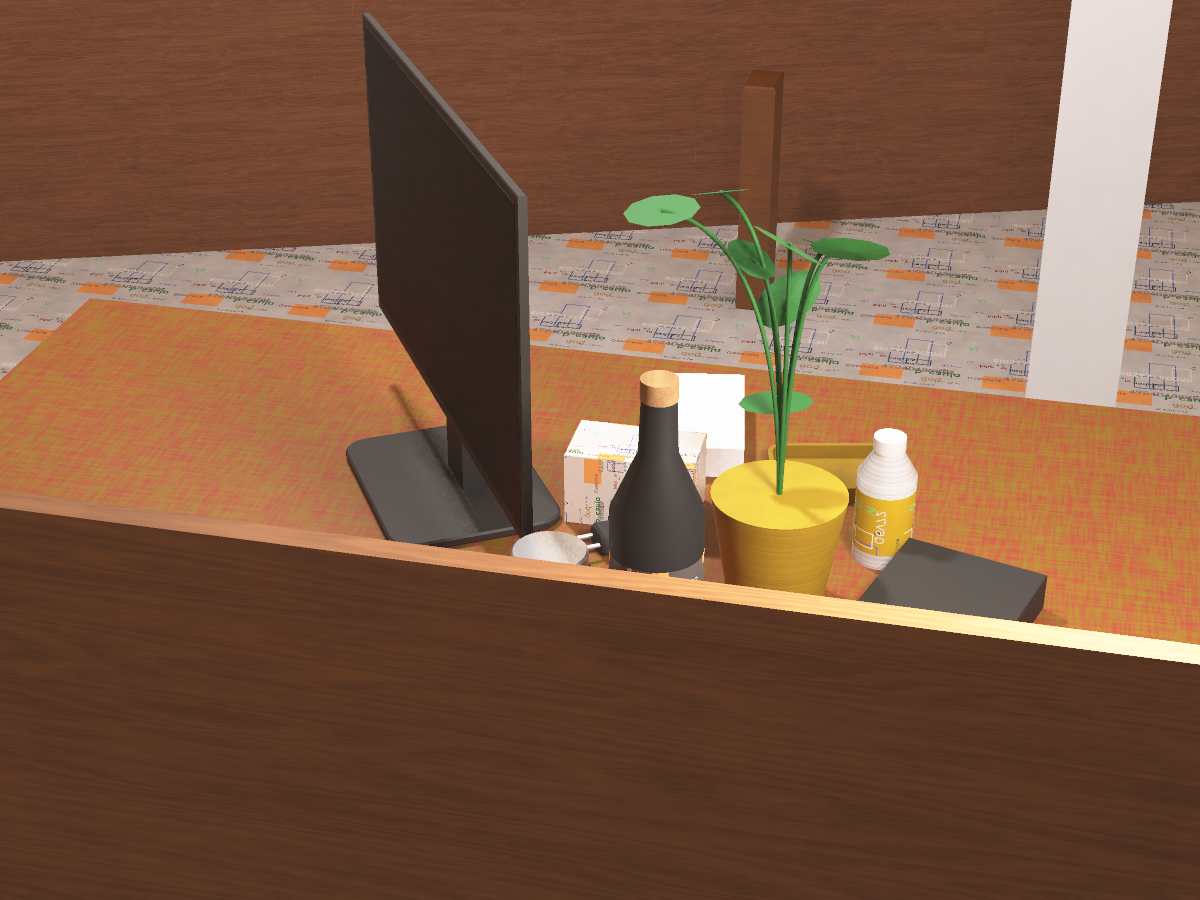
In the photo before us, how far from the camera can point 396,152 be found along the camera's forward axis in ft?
6.413

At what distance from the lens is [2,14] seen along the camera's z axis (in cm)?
438.6

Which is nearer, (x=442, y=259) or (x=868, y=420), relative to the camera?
(x=442, y=259)

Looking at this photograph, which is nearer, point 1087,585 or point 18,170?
point 1087,585

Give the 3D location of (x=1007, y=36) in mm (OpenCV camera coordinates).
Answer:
(956, -970, 4715)

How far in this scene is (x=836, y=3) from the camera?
15.162 feet

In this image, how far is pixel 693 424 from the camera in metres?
2.029

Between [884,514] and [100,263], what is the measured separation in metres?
3.198

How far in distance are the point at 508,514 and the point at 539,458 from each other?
0.276 m

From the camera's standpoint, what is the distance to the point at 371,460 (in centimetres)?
201.2

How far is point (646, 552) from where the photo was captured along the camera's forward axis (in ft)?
5.122

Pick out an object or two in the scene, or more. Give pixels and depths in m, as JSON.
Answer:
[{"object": "monitor", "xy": [449, 319], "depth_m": 1.857}]

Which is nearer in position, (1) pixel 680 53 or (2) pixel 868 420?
(2) pixel 868 420

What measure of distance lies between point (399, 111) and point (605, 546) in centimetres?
45.9

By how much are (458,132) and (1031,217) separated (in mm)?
3406

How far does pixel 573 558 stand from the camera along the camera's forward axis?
1614mm

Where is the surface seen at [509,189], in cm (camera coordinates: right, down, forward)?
(-7.2, -20.7, 159.3)

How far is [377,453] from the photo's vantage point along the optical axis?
6.644ft
